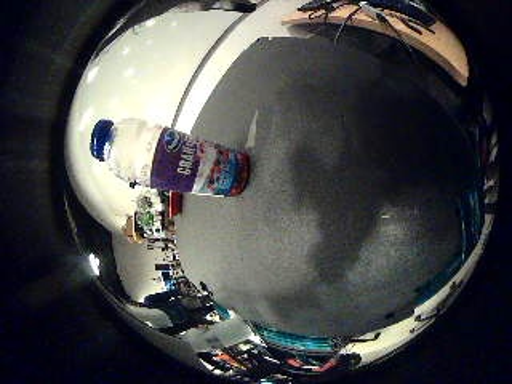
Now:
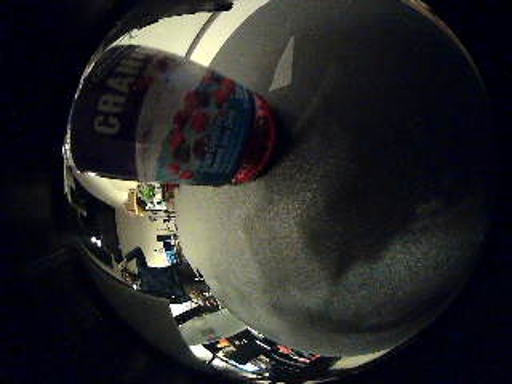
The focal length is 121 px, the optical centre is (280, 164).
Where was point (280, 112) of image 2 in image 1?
[251, 160]
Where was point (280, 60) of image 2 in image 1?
[251, 125]
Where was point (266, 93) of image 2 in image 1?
[245, 148]
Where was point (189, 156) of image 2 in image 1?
[213, 183]
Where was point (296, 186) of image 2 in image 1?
[258, 195]
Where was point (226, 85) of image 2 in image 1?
[224, 154]
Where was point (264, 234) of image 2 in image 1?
[246, 223]
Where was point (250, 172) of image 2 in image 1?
[237, 190]
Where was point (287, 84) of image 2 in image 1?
[254, 144]
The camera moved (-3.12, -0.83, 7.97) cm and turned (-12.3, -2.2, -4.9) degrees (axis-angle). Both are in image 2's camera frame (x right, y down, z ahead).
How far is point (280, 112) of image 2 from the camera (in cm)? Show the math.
Same point in image 1: (251, 160)
Lens distortion: small
Without the rotation = (251, 160) rotated by (12.3, 2.2, 4.9) degrees = (257, 131)
Disparity in x = 257 - 280 = -23 px
Pixels from centre = 257 - 280 = -23 px
Depth = (focal length * move right - pixels from centre * move ahead) / disparity = (121 * (-3.12) - (-23) * 7.97) / (-23) = (-377.52 - (-183.31)) / (-23) = -194.21 / (-23) = 8.4 cm
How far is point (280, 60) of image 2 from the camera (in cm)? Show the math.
Same point in image 1: (251, 125)
Lens distortion: too large to triangulate
Estimated depth ~ 8.7 cm
